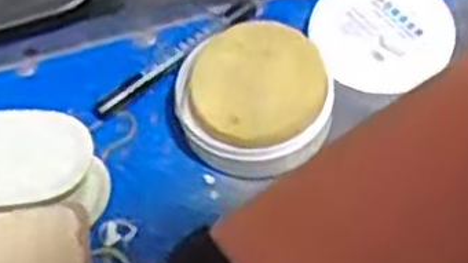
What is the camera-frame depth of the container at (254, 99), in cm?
59.8
